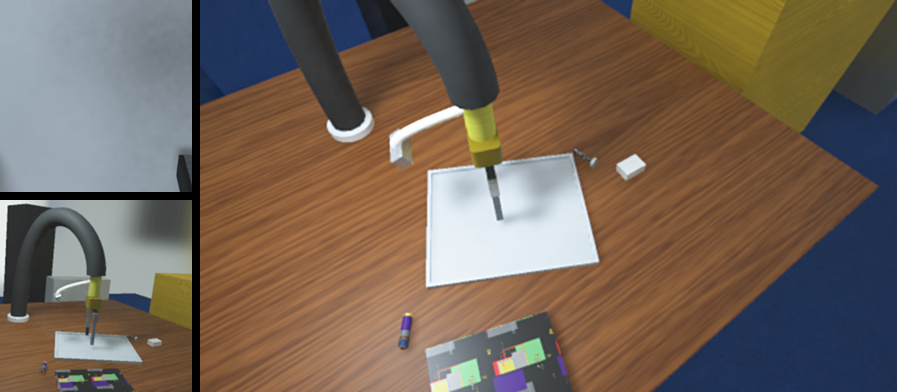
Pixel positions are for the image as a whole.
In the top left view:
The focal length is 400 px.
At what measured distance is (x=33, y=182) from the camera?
0.203m

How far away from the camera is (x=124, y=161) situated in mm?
195

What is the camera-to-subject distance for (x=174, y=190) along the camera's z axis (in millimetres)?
204

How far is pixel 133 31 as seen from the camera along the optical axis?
16.1 centimetres

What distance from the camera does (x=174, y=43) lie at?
0.163 m

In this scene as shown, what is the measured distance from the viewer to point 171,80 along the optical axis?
17.1cm

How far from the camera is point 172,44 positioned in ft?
0.535

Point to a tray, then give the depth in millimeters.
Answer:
(86,80), 172 millimeters

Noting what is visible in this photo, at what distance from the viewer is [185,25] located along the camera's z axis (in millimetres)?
159
